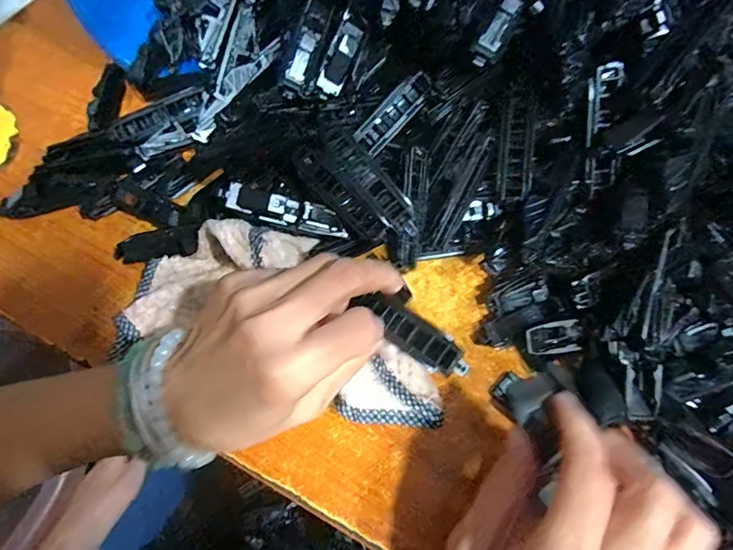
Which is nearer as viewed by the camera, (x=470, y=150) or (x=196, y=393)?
(x=196, y=393)

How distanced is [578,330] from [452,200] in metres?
0.109

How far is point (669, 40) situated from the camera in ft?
0.778

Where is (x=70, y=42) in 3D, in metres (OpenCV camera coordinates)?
(-0.266, -0.209, 0.400)

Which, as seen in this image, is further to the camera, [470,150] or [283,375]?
[470,150]

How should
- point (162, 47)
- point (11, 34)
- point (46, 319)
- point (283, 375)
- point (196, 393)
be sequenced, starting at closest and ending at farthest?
point (283, 375) → point (196, 393) → point (46, 319) → point (162, 47) → point (11, 34)

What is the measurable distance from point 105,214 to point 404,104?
0.757ft

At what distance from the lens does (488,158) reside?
0.277m

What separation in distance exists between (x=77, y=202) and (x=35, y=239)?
0.129 feet

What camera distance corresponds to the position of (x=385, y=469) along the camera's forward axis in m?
0.249

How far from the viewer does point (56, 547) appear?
0.438 metres

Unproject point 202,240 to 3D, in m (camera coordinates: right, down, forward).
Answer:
(-0.105, -0.022, 0.284)

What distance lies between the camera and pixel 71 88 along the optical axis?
1.269 ft

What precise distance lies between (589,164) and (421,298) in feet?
0.423

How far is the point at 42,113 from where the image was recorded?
1.250ft

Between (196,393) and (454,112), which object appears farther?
(454,112)

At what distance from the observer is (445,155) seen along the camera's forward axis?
279mm

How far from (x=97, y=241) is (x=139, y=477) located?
1.027 feet

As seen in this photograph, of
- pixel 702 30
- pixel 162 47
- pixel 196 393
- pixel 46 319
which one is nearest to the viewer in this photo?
pixel 196 393

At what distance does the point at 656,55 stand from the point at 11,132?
1.547ft

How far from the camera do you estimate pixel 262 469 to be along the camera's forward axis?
0.825 ft

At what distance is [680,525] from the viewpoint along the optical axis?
6.20 inches

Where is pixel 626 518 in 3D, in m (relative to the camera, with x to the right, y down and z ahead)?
(0.092, 0.087, 0.158)
